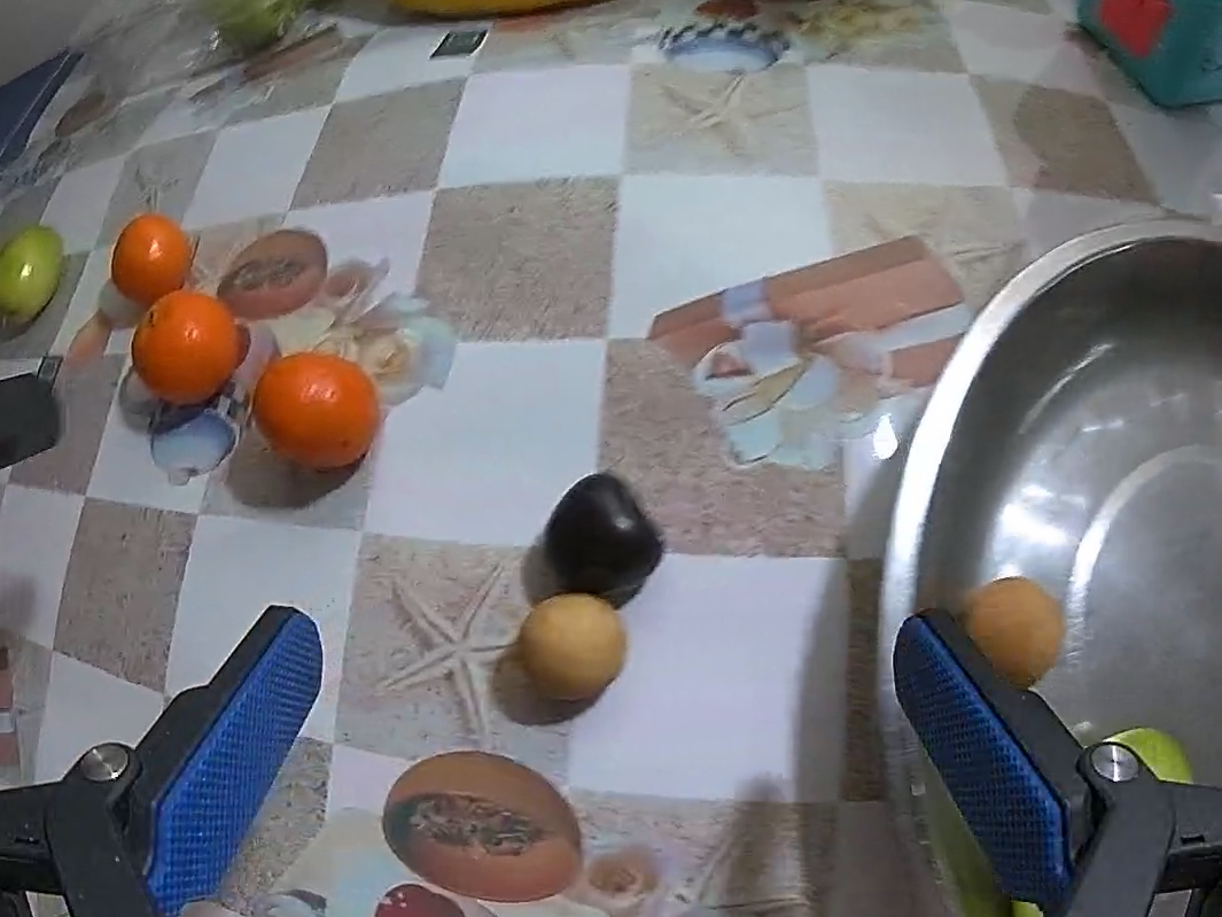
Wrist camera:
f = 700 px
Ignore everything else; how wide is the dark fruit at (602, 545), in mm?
26
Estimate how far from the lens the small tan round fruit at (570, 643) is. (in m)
0.149
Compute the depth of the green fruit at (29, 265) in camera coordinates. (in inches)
9.7
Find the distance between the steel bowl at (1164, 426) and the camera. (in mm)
161
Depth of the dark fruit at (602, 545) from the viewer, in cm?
15.9
